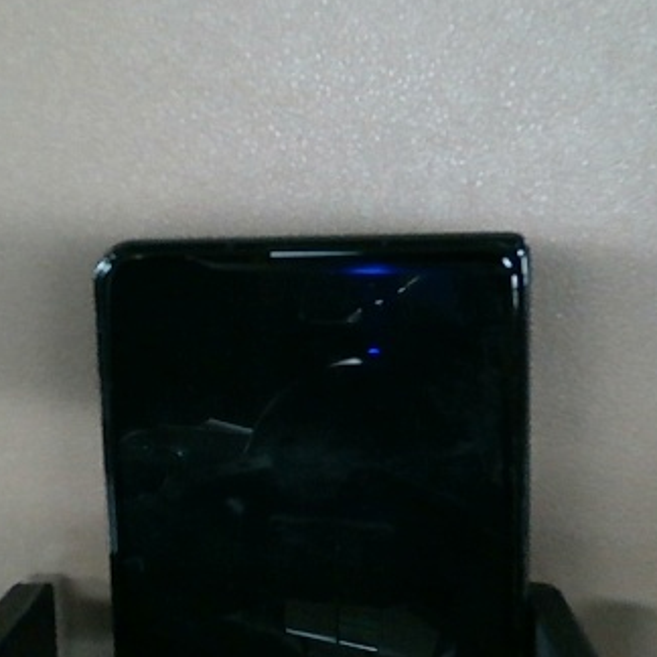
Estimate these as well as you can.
Input: What two moves in the plane perpendicular to the gripper's axis would put the TCP in line with the slim phone at 315,400?
[a] right: 0.007 m / down: 0.051 m
[b] right: 0.007 m / up: 0.051 m
Output: [b]
